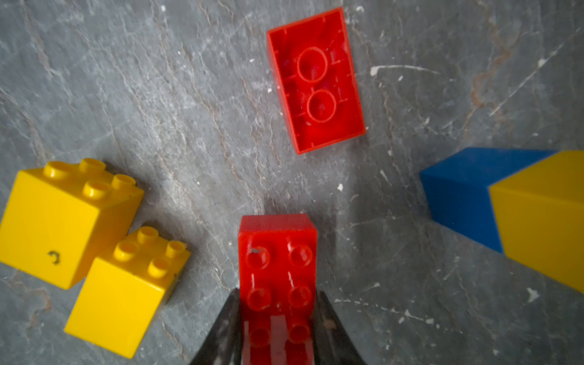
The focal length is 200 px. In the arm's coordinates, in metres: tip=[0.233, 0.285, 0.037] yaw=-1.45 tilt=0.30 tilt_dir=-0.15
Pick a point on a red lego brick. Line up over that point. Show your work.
Red lego brick: at (277, 252)
Going straight down, the gripper lands at: (282, 299)
Gap right in the picture ≈ -0.003 m
Gap up in the picture ≈ 0.028 m
Picture right, in the arm's axes = (cos(yaw), sin(yaw)) = (cos(-1.45), sin(-1.45)) = (0.121, -0.993)
Picture up, in the arm's axes = (-sin(yaw), cos(yaw)) = (0.993, 0.121)
Move = gap right × picture right + gap up × picture up = -0.003 × (0.121, -0.993) + 0.028 × (0.993, 0.121) = (0.027, 0.006) m
Goal = tip + move = (0.233, 0.285) + (0.027, 0.006) = (0.260, 0.291) m
Distance to move = √(0.027² + 0.006²) = 0.028 m
Already lined up (within 0.02 m)? 0.028 ≥ 0.02, so no
